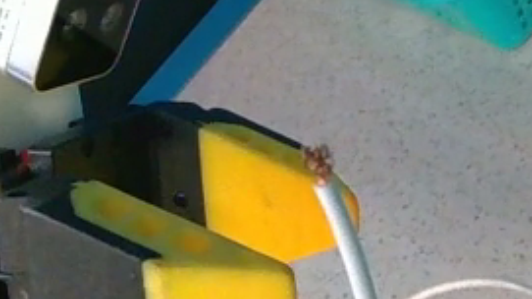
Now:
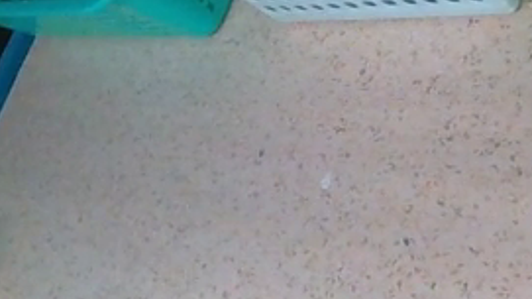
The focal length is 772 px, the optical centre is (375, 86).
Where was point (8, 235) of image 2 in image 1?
hidden
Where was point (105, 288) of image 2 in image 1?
[322, 268]
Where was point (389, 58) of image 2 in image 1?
out of view
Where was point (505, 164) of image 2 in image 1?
out of view
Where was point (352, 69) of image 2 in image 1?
out of view
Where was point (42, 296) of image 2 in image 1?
hidden
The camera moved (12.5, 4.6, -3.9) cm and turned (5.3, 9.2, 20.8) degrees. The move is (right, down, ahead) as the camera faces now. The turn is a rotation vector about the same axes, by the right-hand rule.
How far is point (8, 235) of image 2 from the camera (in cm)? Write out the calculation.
Match in image 1: hidden, so can't triangulate
Depth by eye ≈ 63.4 cm
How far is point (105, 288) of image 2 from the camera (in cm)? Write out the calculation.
Match in image 1: (322, 268)
Lens distortion: small
With the camera's turn undone = (322, 268) rotated by (-5.3, -9.2, -20.8) degrees = (280, 378)
Parallax in x = 280 − 105 = 175 px
Pixels from centre = 280 − 375 = -95 px
Depth = (focal length × move right − pixels from centre × move ahead) / parallax = (772 × 12.5 − (-95) × (-3.9)) / 175 = (9650 − 370.5) / 175 = 9279.5 / 175 = 53.0 cm
